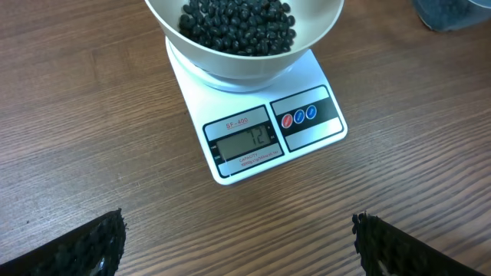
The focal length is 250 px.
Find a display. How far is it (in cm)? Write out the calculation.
Pixel: (251, 139)
Opposite edges: (220, 151), (267, 133)
Size in the image = sqrt((267 - 220)^2 + (151 - 133)^2) = 50 px
Physical size: about 5.1 cm
Depth = focal length * physical size / size in the image = 250 * 5.1 / 50 = 25.5 cm
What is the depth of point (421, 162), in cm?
28.4
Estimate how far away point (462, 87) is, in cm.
32.2
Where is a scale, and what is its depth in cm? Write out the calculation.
Pixel: (261, 126)
Opposite edges: (190, 114), (319, 65)
Size in the image = sqrt((319 - 190)^2 + (114 - 65)^2) = 138 px
Physical size: about 15.1 cm
Depth = focal length * physical size / size in the image = 250 * 15.1 / 138 = 27.4 cm
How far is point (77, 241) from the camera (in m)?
0.070
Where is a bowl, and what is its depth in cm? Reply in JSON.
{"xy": [316, 12], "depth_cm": 23.6}
